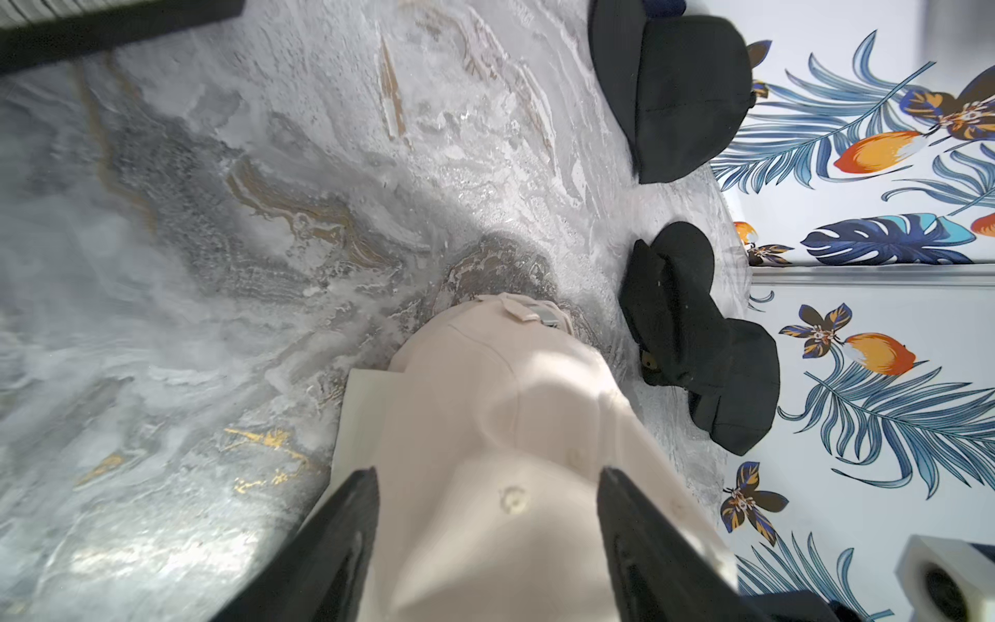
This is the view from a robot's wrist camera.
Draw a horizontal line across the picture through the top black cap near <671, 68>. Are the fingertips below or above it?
Below
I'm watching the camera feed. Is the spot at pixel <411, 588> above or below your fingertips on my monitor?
Below
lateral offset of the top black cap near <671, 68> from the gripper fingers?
Right 0.18 m
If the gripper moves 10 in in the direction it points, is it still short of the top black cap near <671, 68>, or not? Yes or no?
Yes
